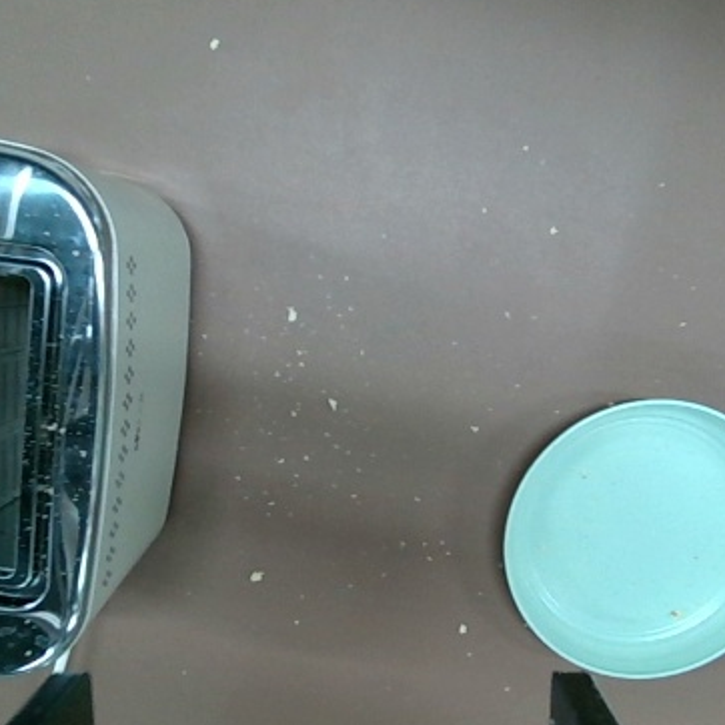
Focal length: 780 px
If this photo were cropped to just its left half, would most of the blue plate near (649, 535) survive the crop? no
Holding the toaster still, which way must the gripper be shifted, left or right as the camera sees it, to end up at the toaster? left
